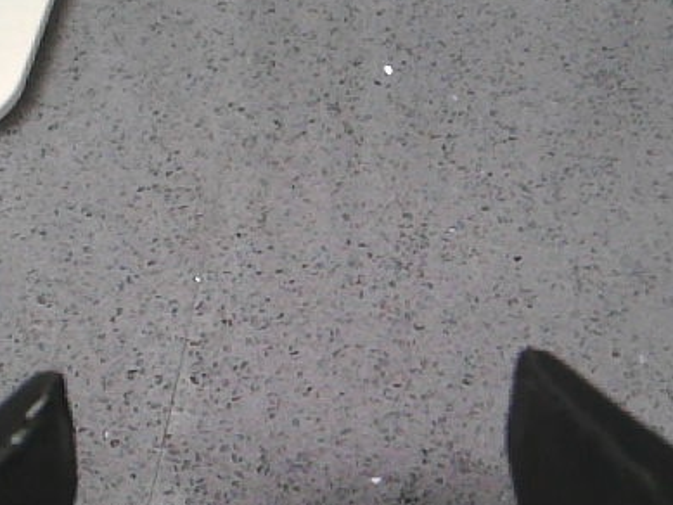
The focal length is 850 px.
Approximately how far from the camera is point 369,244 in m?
0.33

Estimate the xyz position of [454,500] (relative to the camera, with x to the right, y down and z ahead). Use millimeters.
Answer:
(38, 81, 289)

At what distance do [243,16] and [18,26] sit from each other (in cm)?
10.2

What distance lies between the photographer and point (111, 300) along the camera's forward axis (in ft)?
1.03

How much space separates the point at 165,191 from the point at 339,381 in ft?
0.34

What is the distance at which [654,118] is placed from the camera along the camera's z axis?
1.219ft

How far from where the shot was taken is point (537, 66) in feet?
1.25

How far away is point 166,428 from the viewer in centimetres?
29.4

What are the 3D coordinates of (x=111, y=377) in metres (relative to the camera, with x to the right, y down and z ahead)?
(-0.079, 0.044, 0.300)

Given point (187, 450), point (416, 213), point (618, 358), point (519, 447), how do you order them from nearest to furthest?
point (519, 447) → point (187, 450) → point (618, 358) → point (416, 213)

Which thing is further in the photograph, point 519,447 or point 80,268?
point 80,268

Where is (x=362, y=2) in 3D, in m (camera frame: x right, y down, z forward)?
(0.012, -0.118, 0.396)

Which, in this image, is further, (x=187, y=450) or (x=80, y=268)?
(x=80, y=268)

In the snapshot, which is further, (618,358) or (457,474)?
(618,358)

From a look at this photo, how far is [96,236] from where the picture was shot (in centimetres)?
32.7

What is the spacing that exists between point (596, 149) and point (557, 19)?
74 millimetres

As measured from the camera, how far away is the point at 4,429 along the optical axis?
94 millimetres

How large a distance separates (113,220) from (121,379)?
0.216 ft

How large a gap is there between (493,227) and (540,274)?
0.03 m

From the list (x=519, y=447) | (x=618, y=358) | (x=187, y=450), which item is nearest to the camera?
(x=519, y=447)

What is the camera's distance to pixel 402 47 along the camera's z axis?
38.4cm

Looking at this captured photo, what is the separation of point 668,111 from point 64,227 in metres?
0.26

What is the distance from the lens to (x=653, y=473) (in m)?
0.09
